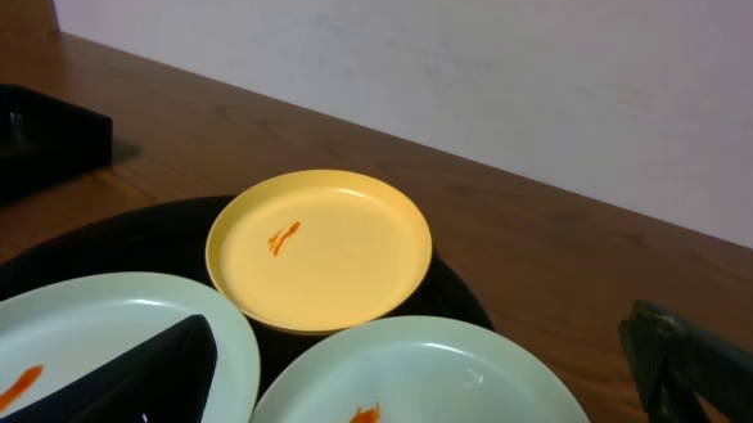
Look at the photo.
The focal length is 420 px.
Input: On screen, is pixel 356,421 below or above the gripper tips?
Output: below
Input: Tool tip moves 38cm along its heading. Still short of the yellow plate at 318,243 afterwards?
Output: no
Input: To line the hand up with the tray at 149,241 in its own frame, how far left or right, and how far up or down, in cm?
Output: left by 22.0cm, down by 11.4cm
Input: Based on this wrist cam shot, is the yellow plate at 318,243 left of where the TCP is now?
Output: yes
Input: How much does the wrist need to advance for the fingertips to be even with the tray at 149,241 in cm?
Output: approximately 22.7cm
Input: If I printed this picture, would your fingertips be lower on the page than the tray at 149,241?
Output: yes
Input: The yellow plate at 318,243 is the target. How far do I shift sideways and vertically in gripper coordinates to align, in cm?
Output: left by 7.9cm, down by 12.2cm
